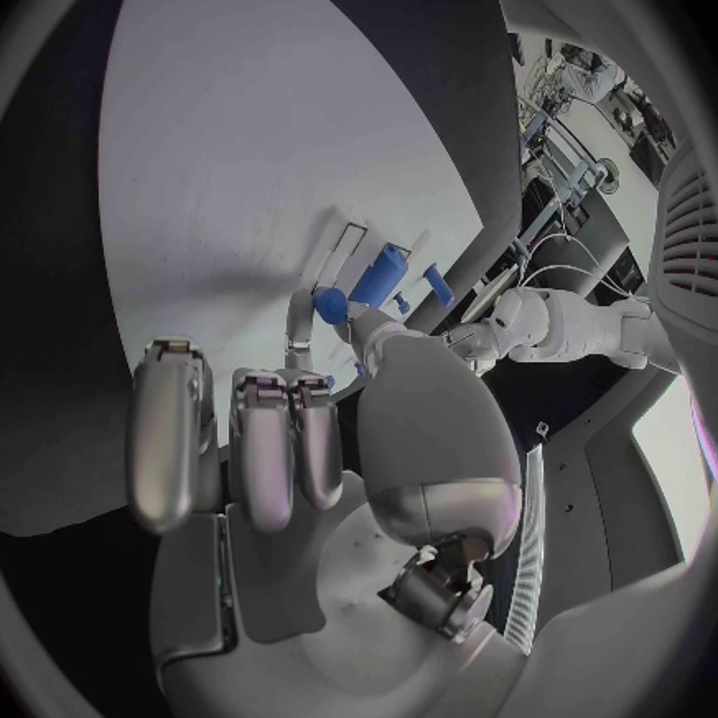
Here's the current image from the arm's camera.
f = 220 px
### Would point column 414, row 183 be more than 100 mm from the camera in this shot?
Yep.

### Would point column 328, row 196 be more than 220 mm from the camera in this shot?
Nope.

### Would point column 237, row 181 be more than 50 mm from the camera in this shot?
Yep.

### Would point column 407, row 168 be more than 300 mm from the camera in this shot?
Nope.

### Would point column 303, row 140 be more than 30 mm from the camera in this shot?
Yep.

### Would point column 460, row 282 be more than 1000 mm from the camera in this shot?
Nope.

